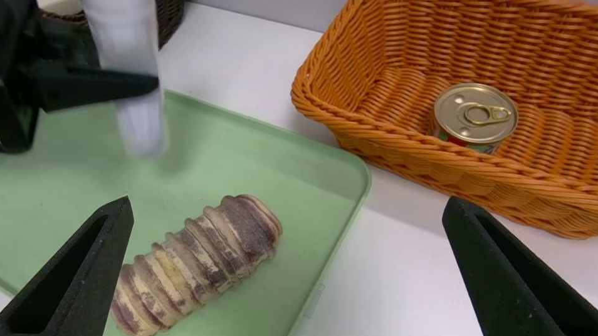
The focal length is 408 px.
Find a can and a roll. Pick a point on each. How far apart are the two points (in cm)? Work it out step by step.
Can: pixel (474, 117), depth ~ 34.1 cm
Roll: pixel (198, 265), depth ~ 31.4 cm
Gap across the image ~ 25.9 cm
Depth gap = 34.1 - 31.4 = 2.7 cm
Distance = sqrt(gap across the image**2 + depth gap**2) = sqrt(25.9**2 + 2.7**2) = 26.0 cm
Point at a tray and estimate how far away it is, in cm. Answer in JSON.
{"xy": [35, 206], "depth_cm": 41.7}
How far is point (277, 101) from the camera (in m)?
0.45
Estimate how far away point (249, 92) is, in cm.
45.9
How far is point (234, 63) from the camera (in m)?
0.49
